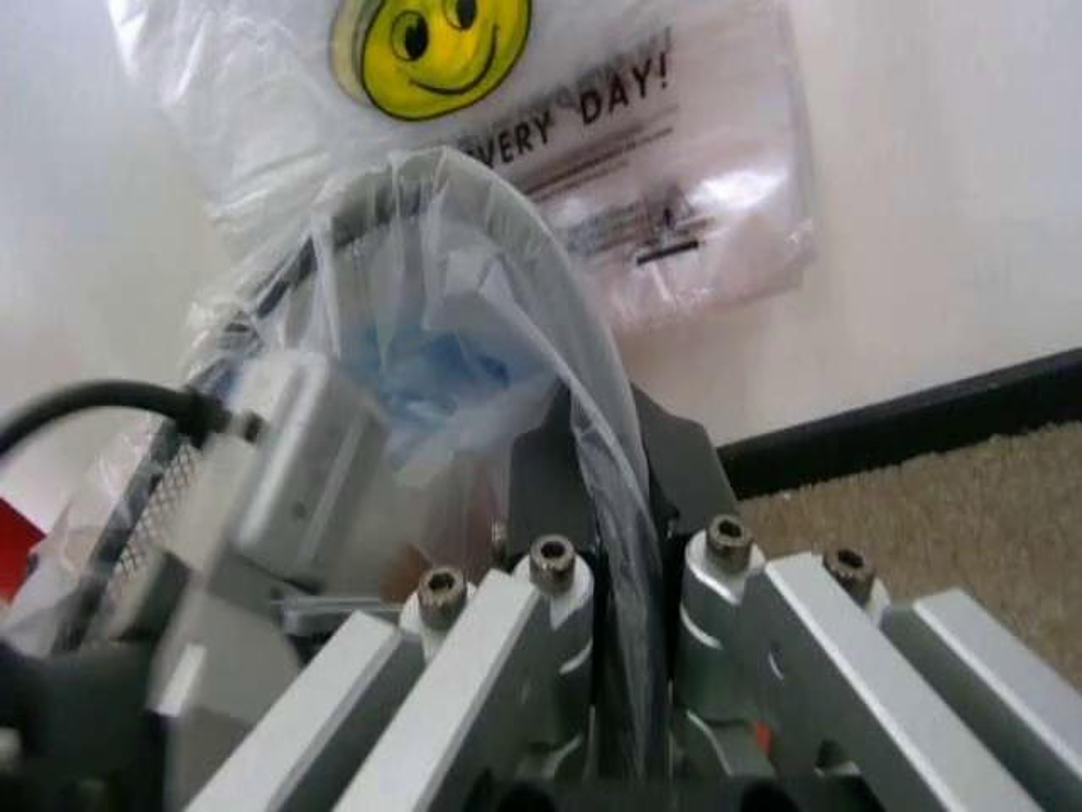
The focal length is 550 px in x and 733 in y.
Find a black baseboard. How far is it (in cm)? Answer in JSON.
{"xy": [1020, 398], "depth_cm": 39.3}
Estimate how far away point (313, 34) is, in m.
0.307
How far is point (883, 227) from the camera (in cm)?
35.0
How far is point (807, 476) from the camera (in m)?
0.462
